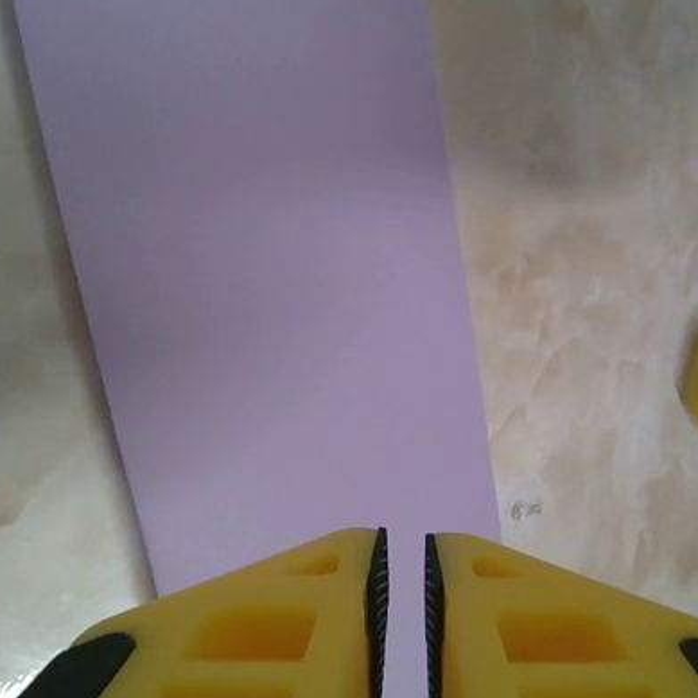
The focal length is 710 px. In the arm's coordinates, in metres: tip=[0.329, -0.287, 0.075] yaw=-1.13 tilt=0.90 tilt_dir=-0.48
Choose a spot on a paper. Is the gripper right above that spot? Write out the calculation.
Paper: at (255, 248)
Spot straight below the gripper: (191, 492)
Offset right in the picture ≈ 0.012 m
Offset up in the picture ≈ 0.047 m
Picture right, in the arm's axes = (cos(yaw), sin(yaw)) = (cos(-1.13), sin(-1.13)) = (0.427, -0.904)
Picture up, in the arm's axes = (-sin(yaw), cos(yaw)) = (0.904, 0.427)
Move = offset right · picture right + offset up · picture up = 0.012 · (0.427, -0.904) + 0.047 · (0.904, 0.427) = (0.048, 0.009) m
Target = tip + move = (0.329, -0.287) + (0.048, 0.009) = (0.377, -0.278) m
Distance to move = √(0.048² + 0.009²) = 0.049 m
Lined up (within 0.02 m)? 0.049 ≥ 0.02, so no
